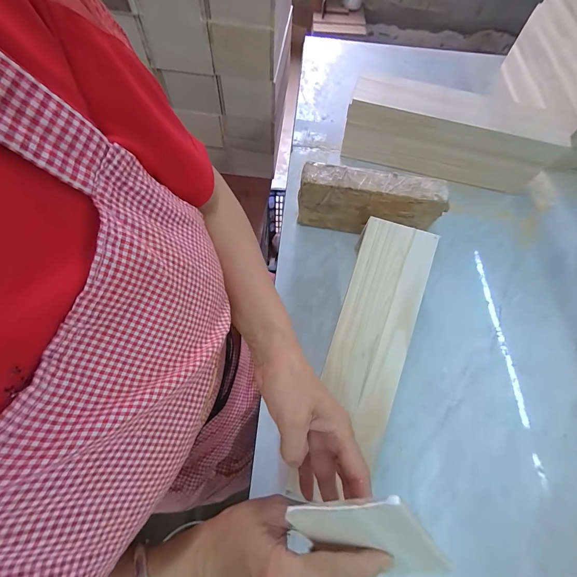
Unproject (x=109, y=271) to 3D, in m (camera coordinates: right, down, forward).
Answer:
(-0.096, -0.009, 0.159)

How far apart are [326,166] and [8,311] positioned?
1.288 feet

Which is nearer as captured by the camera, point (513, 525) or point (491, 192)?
point (513, 525)

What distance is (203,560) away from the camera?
23.4 cm

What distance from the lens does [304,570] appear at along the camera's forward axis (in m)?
0.210

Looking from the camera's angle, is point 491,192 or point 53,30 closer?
point 53,30

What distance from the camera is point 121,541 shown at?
0.178m

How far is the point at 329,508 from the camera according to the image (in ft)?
0.689

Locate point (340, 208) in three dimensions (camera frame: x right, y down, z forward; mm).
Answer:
(78, -121, 449)

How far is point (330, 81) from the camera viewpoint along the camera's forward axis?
68.1 cm

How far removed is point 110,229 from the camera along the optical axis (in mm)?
158

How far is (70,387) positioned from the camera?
15.6cm

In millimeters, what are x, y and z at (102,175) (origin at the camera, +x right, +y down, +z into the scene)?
(-101, -62, 161)

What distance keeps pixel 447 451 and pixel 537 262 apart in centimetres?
34.3

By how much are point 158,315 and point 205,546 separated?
7.91 inches

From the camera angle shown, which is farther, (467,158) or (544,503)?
(467,158)

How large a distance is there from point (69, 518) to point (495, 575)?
1.350 ft

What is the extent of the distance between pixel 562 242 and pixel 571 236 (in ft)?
0.093

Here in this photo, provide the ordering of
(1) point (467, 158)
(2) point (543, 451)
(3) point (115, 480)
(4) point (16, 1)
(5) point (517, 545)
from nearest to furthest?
(4) point (16, 1)
(3) point (115, 480)
(5) point (517, 545)
(2) point (543, 451)
(1) point (467, 158)

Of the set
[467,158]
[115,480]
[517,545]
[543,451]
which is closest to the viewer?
[115,480]

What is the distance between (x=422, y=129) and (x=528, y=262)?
0.279 m

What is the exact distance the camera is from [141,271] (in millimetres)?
174

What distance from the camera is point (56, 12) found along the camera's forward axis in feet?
0.497
